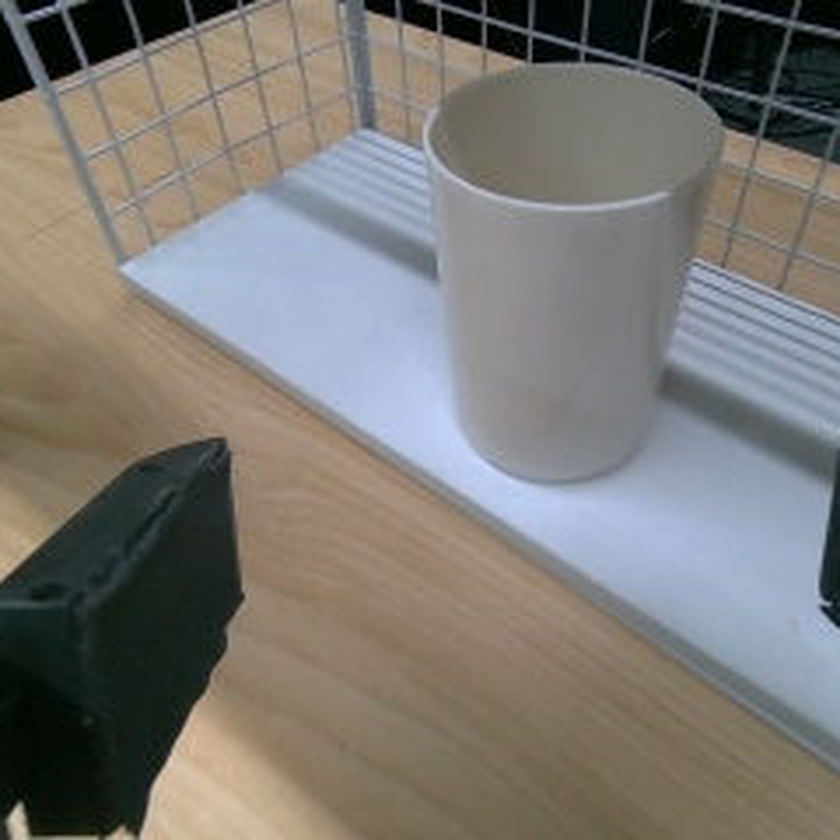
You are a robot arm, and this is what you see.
Operator: Check whether the width of the cup near [572, 148] is under 100 mm.
Robot: yes
Operator: how long is the thing, the cup near [572, 148]
Answer in millimetres.
Robot: 116
Operator: For this image, determine the depth of the cup near [572, 148]. Answer in millimetres.
Robot: 221
